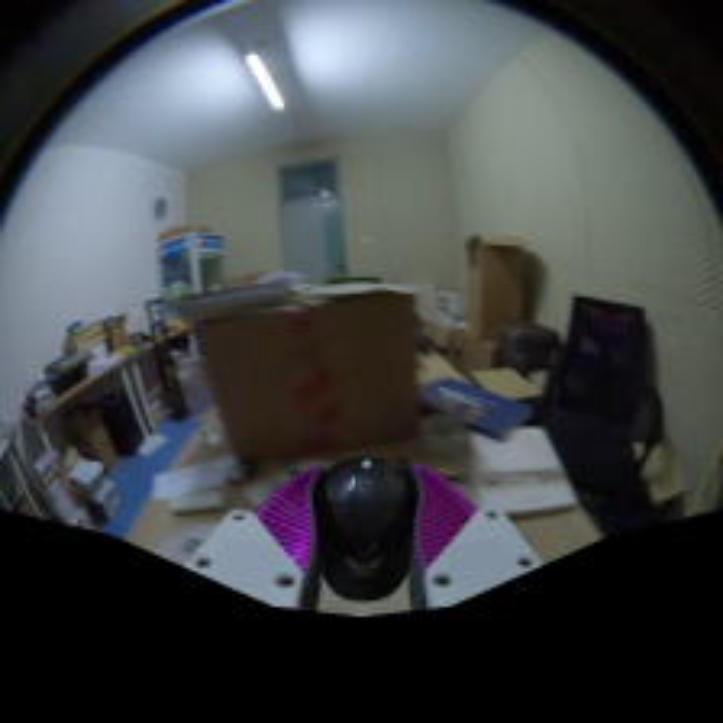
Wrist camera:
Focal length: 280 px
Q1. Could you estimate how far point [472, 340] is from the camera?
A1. approx. 88.1 inches

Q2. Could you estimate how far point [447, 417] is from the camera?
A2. approx. 23.0 inches

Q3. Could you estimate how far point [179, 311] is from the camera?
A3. approx. 18.7 inches

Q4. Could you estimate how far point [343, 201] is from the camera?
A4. approx. 132.6 inches

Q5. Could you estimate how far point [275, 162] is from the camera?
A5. approx. 123.5 inches

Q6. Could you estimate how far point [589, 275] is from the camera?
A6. approx. 49.7 inches

